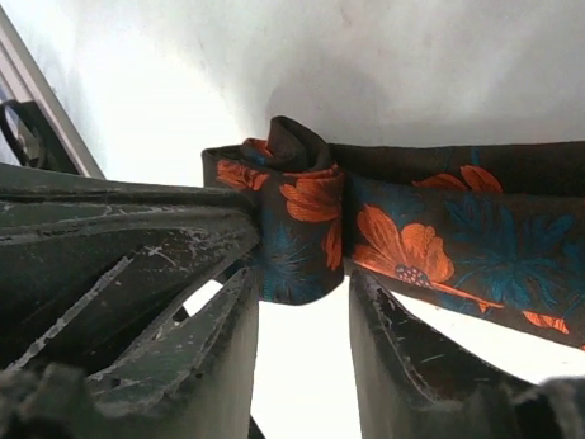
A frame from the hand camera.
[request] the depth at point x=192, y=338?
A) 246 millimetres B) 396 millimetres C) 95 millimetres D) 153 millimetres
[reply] C)
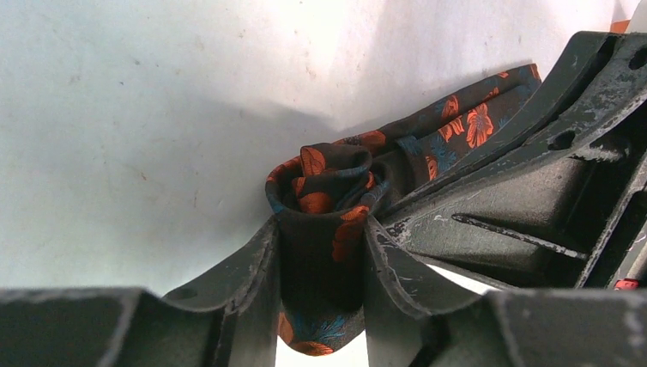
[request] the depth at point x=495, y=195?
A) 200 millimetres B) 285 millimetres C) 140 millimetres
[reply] C)
